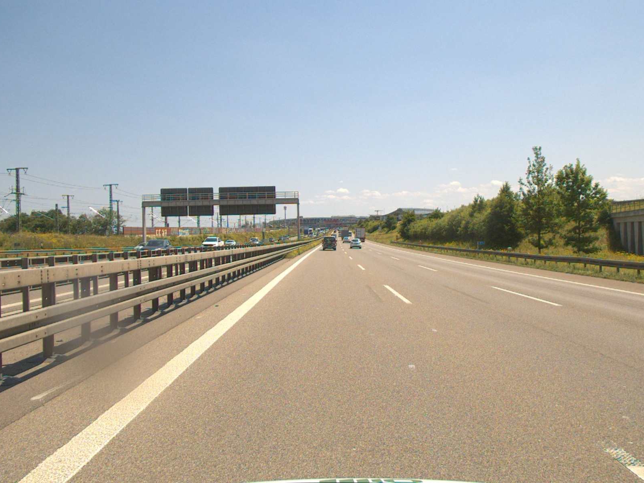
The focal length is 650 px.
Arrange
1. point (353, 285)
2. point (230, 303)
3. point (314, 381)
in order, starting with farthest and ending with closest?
point (353, 285)
point (230, 303)
point (314, 381)

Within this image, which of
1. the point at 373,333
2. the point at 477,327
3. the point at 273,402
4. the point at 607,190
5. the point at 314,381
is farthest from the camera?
the point at 607,190

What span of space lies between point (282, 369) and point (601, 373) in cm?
376

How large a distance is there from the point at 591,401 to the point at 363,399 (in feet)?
7.21

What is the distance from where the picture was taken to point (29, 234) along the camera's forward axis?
7237 centimetres

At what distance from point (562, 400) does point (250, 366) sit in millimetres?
3577

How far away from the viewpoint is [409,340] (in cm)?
1008

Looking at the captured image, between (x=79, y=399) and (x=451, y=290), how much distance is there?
49.7ft

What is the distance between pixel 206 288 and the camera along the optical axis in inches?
773

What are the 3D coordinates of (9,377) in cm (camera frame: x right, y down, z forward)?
(-349, 145, 735)

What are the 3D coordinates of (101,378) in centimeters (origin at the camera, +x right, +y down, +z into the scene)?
(-241, 143, 715)

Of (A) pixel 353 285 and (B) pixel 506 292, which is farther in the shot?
(A) pixel 353 285

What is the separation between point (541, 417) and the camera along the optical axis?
5.65 metres

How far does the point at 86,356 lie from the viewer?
28.1 ft

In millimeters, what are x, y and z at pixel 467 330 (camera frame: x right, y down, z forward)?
(2502, 1460, 11120)

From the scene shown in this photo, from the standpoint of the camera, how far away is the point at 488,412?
5679mm

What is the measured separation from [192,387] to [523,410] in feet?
10.8

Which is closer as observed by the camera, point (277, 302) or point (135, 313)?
point (135, 313)

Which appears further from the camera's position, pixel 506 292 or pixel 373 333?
pixel 506 292

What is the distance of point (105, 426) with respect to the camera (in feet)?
17.4

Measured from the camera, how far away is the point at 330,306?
15019 millimetres

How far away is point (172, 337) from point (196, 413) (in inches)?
175

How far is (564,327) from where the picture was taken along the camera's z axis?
38.4 feet
